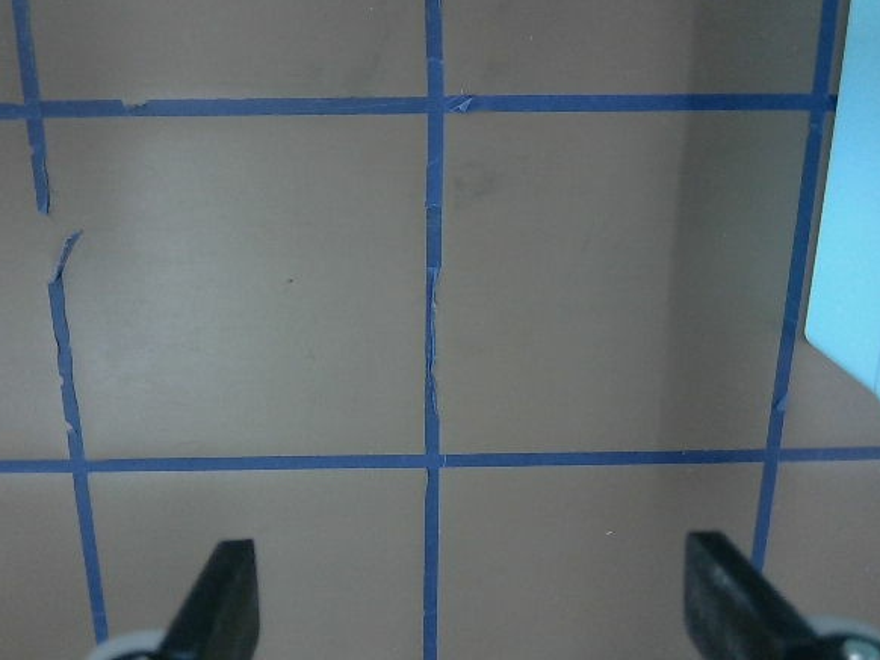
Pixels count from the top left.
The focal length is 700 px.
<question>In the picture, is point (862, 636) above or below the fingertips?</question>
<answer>below</answer>
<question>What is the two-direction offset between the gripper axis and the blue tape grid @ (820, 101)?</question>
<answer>right: 0.238 metres and up: 0.148 metres</answer>
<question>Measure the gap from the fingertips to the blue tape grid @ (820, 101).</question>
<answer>0.404 metres</answer>
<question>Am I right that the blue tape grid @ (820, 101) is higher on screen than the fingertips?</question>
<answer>yes</answer>
